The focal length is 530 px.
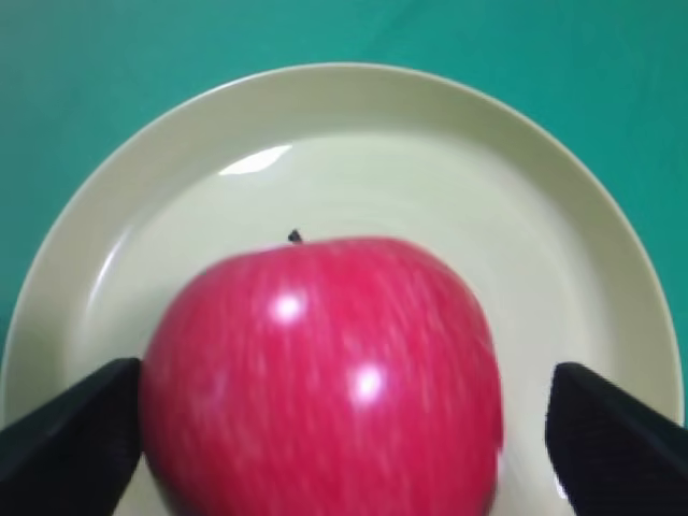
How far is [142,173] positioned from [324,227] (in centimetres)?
6.1

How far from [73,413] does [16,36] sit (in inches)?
7.17

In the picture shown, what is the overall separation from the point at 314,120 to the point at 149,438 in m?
0.122

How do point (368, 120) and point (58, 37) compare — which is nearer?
point (368, 120)

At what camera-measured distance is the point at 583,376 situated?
108mm

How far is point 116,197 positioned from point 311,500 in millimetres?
124

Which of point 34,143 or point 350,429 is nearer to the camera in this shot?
point 350,429

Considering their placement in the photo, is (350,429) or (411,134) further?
(411,134)

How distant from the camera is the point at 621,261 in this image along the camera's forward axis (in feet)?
0.516

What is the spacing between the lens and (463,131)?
0.590ft

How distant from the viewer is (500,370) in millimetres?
159

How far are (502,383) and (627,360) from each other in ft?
0.114

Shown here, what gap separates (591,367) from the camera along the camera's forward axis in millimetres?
156

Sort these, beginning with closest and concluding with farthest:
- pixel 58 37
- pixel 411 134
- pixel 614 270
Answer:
pixel 614 270 → pixel 411 134 → pixel 58 37

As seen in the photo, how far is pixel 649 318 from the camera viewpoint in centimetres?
15.0

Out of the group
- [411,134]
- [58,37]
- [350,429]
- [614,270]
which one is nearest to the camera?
[350,429]

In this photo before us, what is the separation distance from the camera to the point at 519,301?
16.5 cm

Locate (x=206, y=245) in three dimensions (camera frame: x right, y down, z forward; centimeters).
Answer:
(-4.5, -0.1, 17.6)

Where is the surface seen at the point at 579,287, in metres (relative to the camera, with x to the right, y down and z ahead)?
(0.072, 0.012, 0.163)

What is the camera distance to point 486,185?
0.178 meters

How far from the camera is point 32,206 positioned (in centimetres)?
18.6

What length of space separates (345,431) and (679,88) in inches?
7.16

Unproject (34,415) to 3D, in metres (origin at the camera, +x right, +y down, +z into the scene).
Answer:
(-0.052, 0.028, 0.091)
